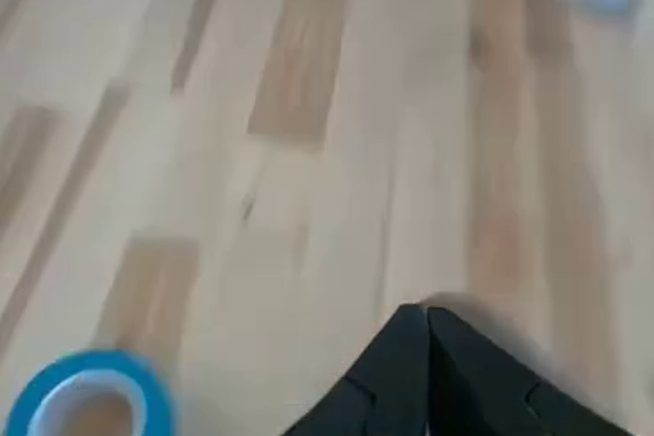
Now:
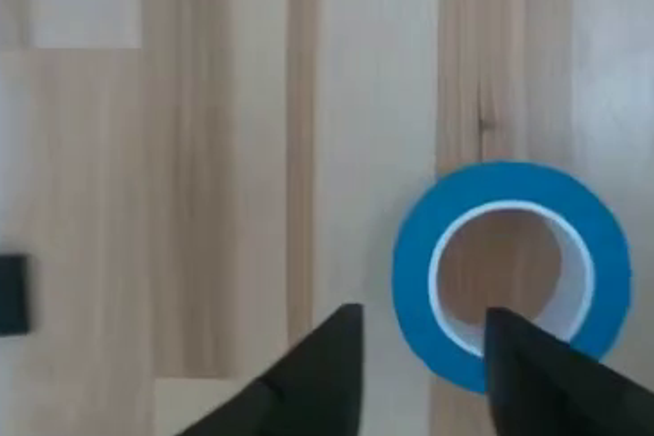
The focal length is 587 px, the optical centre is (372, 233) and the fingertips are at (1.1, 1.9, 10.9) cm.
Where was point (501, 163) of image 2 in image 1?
[117, 351]
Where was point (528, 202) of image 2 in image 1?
[121, 373]
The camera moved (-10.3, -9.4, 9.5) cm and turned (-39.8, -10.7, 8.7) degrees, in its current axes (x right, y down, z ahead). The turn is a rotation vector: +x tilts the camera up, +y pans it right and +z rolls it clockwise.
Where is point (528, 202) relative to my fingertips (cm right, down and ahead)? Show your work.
Same point in image 1: (121, 373)
Lens distortion: small
With the camera's turn undone = (121, 373) rotated by (39.8, 10.7, -8.7) degrees = (226, -23)
Parallax in x = 226 - 528 = -302 px
Pixels from centre = 226 - 372 = -146 px
Depth = (focal length × move right - pixels from centre × move ahead) / parallax = (587 × (-10.3) - (-146) × 9.5) / (-302) = (-6046.1 - (-1387)) / (-302) = -4659.1 / (-302) = 15.4 cm
Right of the camera = (x - centre x) × depth / focal length = (528 - 372) × 15.4 / 587 = 4.1 cm
Down from the camera = (y - centre y) × depth / focal length = (202 - 233) × 15.4 / 587 = -0.8 cm
Offset = (right, down, depth) - fingertips = (4.1, -0.8, 15.4) - (1.1, 1.9, 10.9) = (3.0, -2.7, 4.5) cm
Would closing now pinch that exact spot? no
